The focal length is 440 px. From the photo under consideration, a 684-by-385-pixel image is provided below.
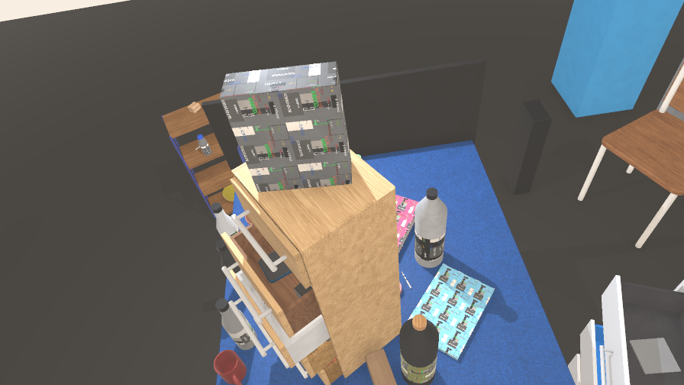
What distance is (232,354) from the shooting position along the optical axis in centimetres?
119.5

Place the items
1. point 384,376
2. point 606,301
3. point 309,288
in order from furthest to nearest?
1. point 606,301
2. point 384,376
3. point 309,288

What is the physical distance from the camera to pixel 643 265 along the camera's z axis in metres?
2.22

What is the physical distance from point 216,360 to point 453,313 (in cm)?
66.0

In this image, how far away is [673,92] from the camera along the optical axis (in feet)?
7.09

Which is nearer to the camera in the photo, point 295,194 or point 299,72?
point 299,72

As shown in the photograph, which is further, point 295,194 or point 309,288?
point 309,288

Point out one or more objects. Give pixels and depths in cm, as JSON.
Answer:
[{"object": "book", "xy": [453, 307], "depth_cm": 125.2}, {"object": "bottle", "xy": [418, 351], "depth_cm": 95.6}]

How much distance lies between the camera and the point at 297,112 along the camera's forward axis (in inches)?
26.14

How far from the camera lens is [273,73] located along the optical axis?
0.66m

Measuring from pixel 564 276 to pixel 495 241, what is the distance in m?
1.10

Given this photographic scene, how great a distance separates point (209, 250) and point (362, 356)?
1683 mm

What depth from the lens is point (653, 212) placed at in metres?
2.41

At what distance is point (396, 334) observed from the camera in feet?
4.01

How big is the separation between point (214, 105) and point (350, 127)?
0.47 meters

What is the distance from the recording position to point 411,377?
42.90 inches

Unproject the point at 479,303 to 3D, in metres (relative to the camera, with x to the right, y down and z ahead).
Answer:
(0.390, 0.316, 1.250)

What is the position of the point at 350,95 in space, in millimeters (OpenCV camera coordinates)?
(27, -329, 1483)
